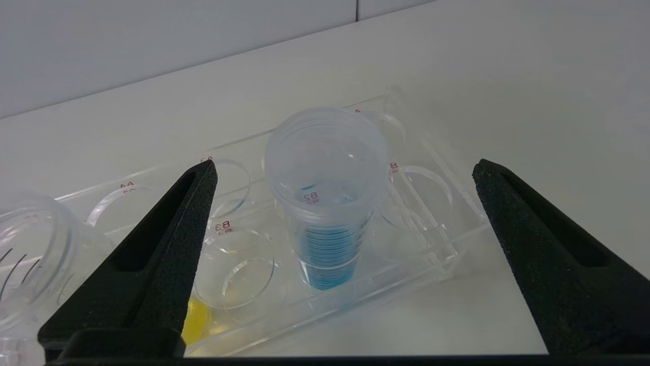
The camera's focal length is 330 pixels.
[request] depth from camera for pixel (596, 166)
Use centimeters.
[reply] 22.9 cm
[request] What depth does the camera see pixel (338, 34) at in centimeters?
[reply] 33.3 cm
[request] Between pixel (621, 148) and pixel (152, 155), what's the distance in centimeters?
[reply] 35.1 cm
[request] Next, the distance between pixel (115, 185) and pixel (185, 55). Use centimeters.
[reply] 13.9 cm
[request] What is the direct line distance between pixel (123, 319) and pixel (596, 166) in centimeters?
[reply] 28.8 cm
[request] Compute the depth of pixel (123, 319) in camera coordinates. Use centimeters.
[reply] 6.1 cm
[request] how about pixel (115, 185), is it farther than 10 cm from the camera
[reply] yes
[request] Depth to pixel (621, 148), please. Use centimeters.
[reply] 23.7 cm
